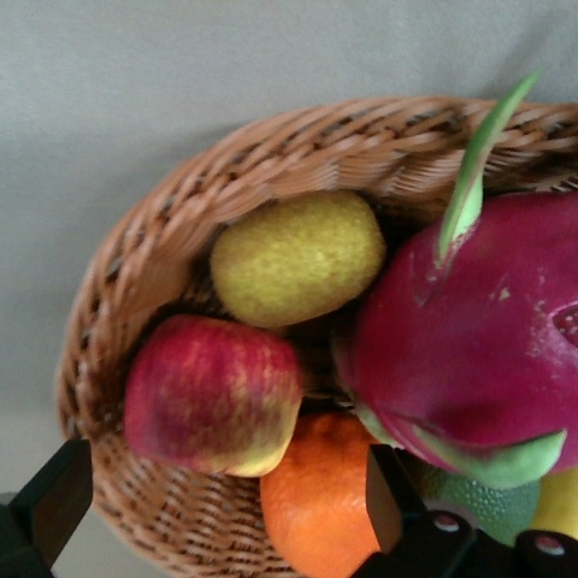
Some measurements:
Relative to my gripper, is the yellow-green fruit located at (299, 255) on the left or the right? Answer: Right.
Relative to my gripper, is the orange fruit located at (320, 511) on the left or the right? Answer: Right.
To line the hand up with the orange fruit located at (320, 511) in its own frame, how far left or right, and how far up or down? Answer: 3.6 cm to the right / 3.1 cm down.
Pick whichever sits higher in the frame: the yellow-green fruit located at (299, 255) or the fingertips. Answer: The yellow-green fruit located at (299, 255).
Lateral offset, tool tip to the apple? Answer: 0.6 cm to the left.
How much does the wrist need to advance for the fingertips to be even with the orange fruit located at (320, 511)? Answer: 2.8 cm.
